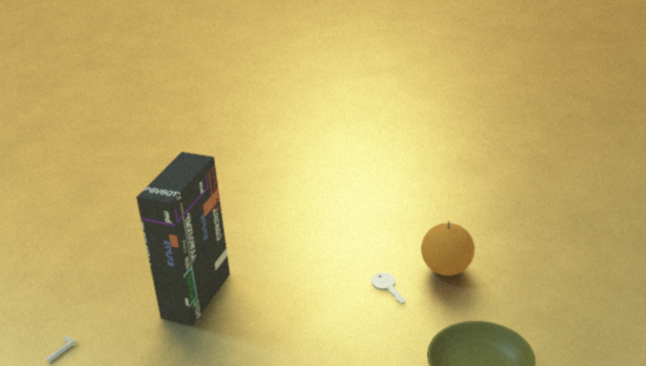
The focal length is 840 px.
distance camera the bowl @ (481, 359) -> 84.3 cm.
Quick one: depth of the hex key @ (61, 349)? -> 88.3 cm.
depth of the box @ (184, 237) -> 86.5 cm.
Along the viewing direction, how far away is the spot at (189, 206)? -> 86.6 cm.
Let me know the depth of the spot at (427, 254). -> 94.5 cm.
